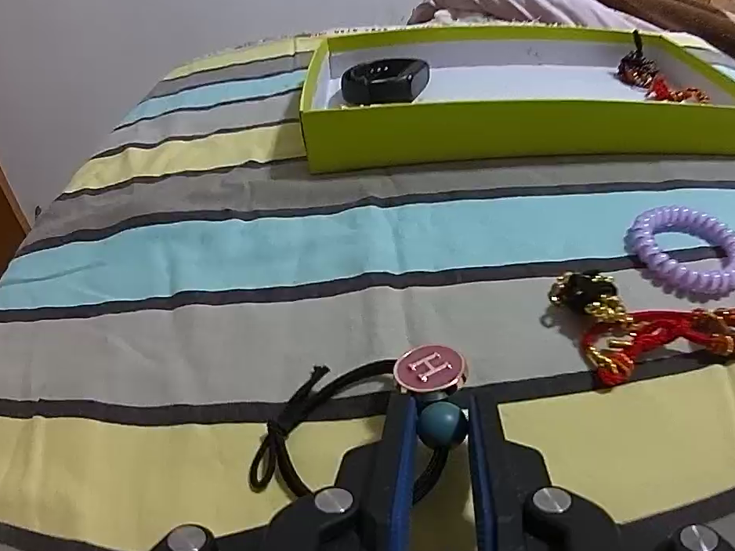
will need to grip the red charm seen at column 431, row 367, how wide is it
Options: 2 cm | 1 cm | 7 cm | 4 cm
-> 2 cm
Where along the depth axis is the teal bead, counting from the camera?
Options: 6 cm | 23 cm | 12 cm | 3 cm
-> 12 cm
closest to cam between the red charm seen at column 431, row 367 and the lime green tray?
Options: the red charm | the lime green tray
-> the red charm
